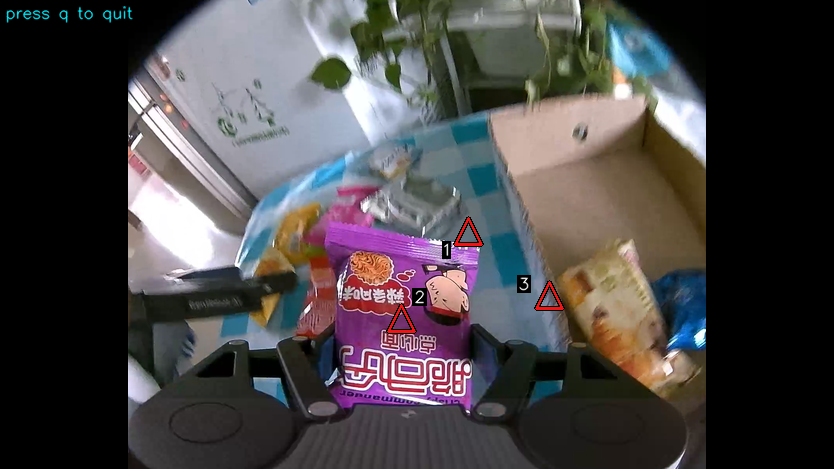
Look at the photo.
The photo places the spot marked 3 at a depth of 0.16 m.
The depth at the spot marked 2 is 0.11 m.
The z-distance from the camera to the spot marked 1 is 0.28 m.
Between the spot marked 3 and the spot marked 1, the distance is 0.13 m.
